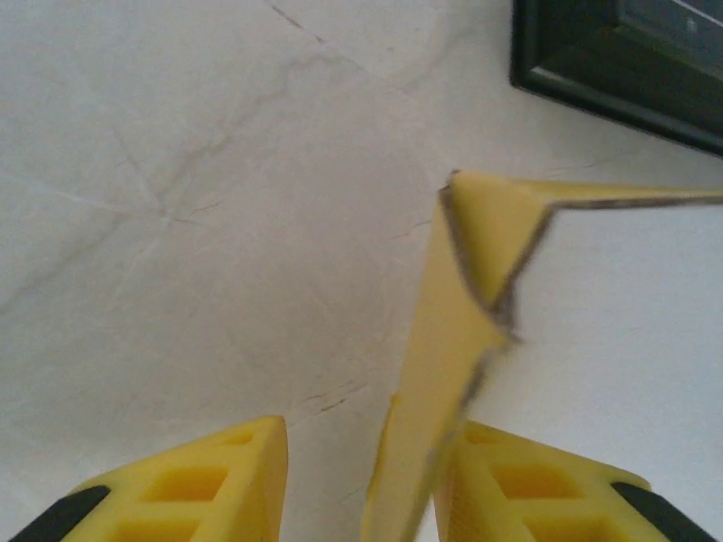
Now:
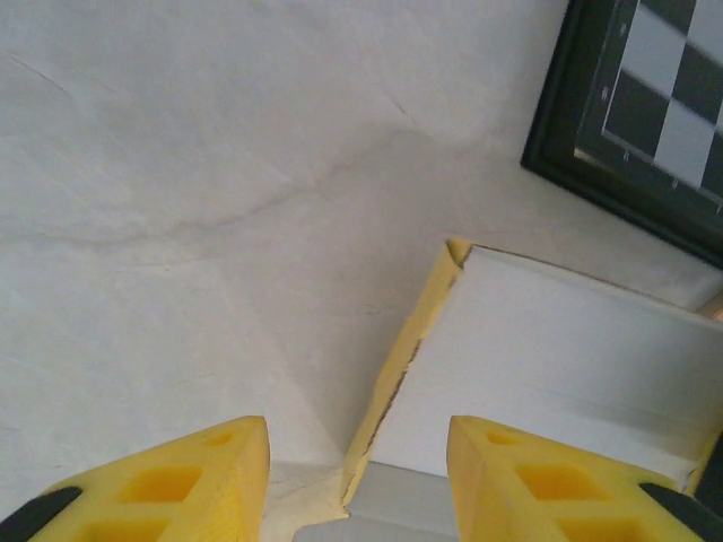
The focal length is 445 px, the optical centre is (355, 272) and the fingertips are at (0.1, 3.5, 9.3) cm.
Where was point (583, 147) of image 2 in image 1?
[629, 12]
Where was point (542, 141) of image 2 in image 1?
[538, 34]
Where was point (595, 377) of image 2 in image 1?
out of view
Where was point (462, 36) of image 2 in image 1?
out of view
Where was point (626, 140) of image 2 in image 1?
[689, 5]
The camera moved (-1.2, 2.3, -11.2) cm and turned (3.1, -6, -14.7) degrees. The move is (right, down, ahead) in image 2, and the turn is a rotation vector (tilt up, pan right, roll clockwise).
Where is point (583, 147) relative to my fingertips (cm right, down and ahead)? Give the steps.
In image 1: (629, 12)
Lens distortion: small
Without the rotation = (629, 12) rotated by (-3.1, 6, 14.7) degrees = (748, 111)
Parallax in x = 748 - 583 = 165 px
Pixels from centre = 748 - 355 = 393 px
Depth = (focal length * move right - pixels from centre * move ahead) / parallax = (445 * (-1.2) - 393 * (-11.2)) / 165 = (-534 - (-4401.6)) / 165 = 3867.6 / 165 = 23.4 cm
Right of the camera: about 12.1 cm
Down from the camera: about -6.7 cm
Offset = (right, down, depth) - fingertips = (12.1, -6.7, 23.4) - (0.1, 3.5, 9.3) = (12.0, -10.2, 14.1) cm
Between the fingers? no
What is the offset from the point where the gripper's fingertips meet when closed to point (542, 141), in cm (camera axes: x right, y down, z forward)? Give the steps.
In image 1: (538, 34)
Lens distortion: small
Without the rotation = (538, 34) rotated by (-3.1, 6, 14.7) degrees = (644, 113)
Parallax in x = 644 - 542 = 102 px
Pixels from centre = 644 - 355 = 289 px
Depth = (focal length * move right - pixels from centre * move ahead) / parallax = (445 * (-1.2) - 289 * (-11.2)) / 102 = (-534 - (-3236.8)) / 102 = 2702.8 / 102 = 26.5 cm
Right of the camera = (x - centre x) * depth / focal length = (542 - 355) * 26.5 / 445 = 11.1 cm
Down from the camera = (y - centre y) * depth / focal length = (141 - 272) * 26.5 / 445 = -7.8 cm
Offset = (right, down, depth) - fingertips = (11.1, -7.8, 26.5) - (0.1, 3.5, 9.3) = (11.0, -11.3, 17.2) cm
Between the fingers? no
